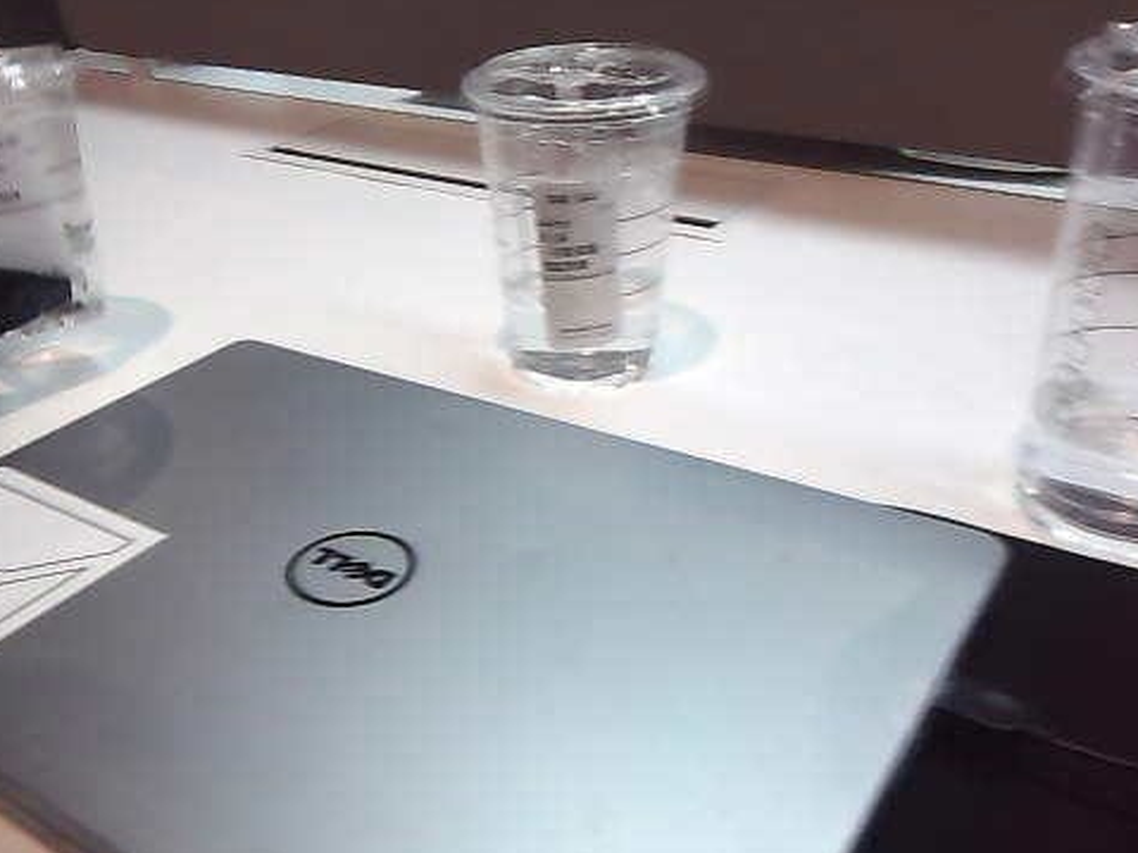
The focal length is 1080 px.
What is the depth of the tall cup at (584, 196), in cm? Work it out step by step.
Actual size ≈ 13.5 cm
Edge pixels: (584, 44), (584, 382)
Size in pixels = 382 − 44 = 338 px
Distance from the camera = focal length × actual size ÷ size in pixels = 1080 × 13.5 ÷ 338 = 43.1 cm
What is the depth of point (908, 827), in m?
0.26
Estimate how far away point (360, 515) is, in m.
0.35
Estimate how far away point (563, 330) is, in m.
0.45
